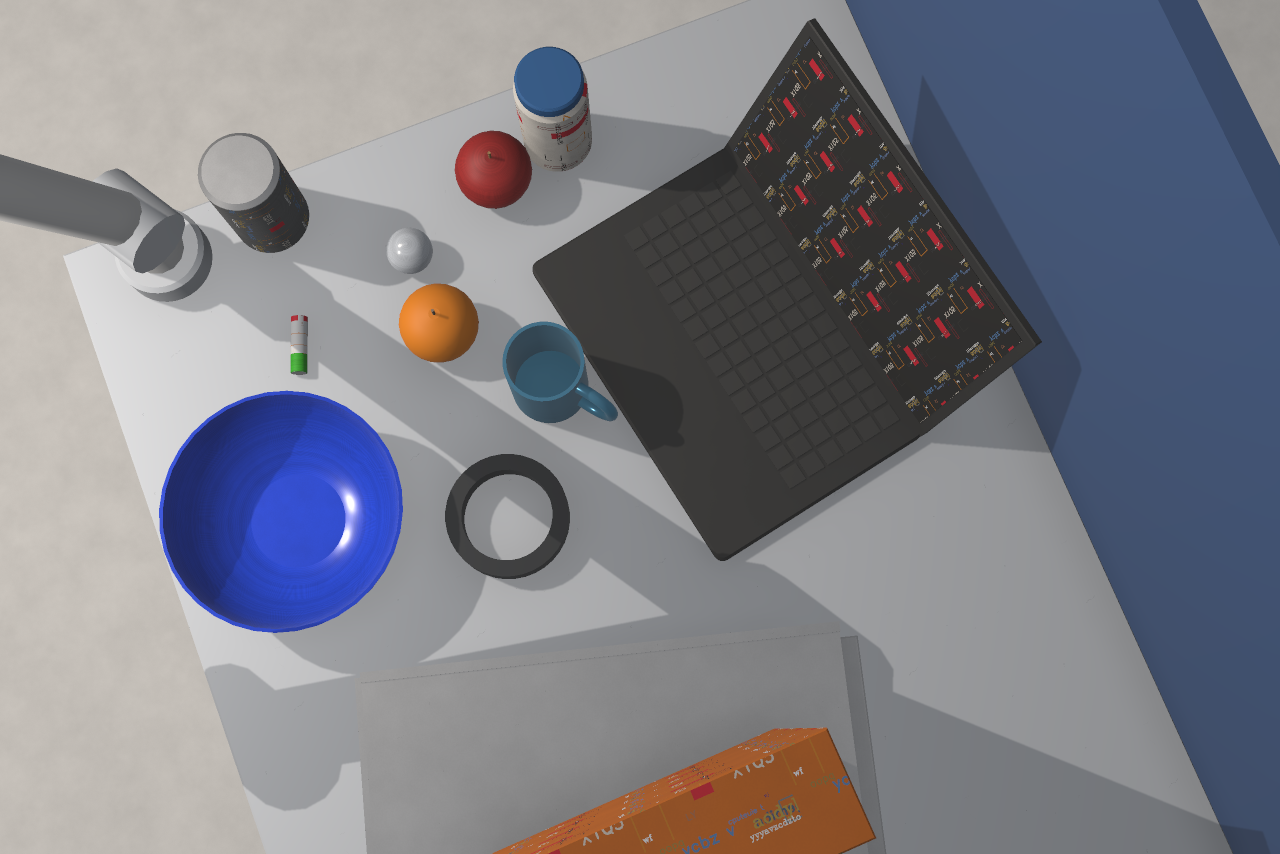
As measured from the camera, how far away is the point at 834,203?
4.214ft

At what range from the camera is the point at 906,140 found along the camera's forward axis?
1.390 metres

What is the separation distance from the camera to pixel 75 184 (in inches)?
45.01

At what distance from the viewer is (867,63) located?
1404mm

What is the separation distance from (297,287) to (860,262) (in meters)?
0.487

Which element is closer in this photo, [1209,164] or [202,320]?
[1209,164]

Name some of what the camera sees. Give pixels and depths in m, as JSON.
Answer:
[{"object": "mug", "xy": [549, 373], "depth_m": 1.347}, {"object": "bowl", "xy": [280, 511], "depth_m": 1.326}]

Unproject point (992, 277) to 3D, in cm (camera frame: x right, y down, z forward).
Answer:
(26.4, -11.2, 117.3)

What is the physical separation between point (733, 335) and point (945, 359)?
0.188 m

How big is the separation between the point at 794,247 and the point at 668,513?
0.838 ft

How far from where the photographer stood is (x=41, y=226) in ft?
3.687

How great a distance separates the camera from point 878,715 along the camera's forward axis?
129.5 centimetres

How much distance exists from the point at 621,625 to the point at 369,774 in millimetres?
391

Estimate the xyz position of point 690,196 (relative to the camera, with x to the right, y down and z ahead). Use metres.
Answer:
(0.044, -0.201, 1.368)

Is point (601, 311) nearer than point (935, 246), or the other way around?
point (935, 246)

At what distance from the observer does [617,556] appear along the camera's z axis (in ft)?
4.334

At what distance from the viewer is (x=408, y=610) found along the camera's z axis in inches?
51.70

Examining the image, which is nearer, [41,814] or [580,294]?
[580,294]
